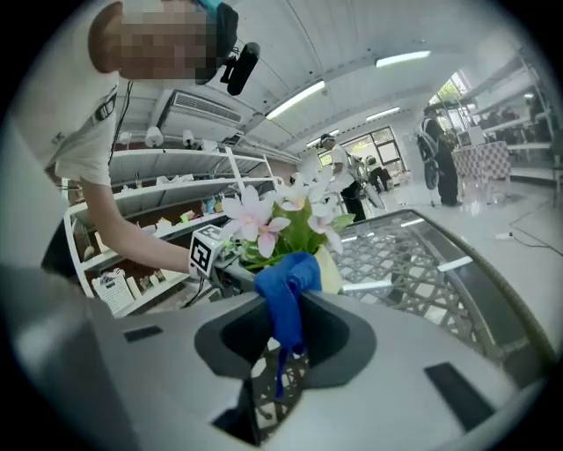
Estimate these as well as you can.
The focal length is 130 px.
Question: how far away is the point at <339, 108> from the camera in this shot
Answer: 2.96 m

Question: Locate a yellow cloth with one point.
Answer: not in the image

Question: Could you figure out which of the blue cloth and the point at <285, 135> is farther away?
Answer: the point at <285, 135>

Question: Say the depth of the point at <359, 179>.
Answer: 1.49 m

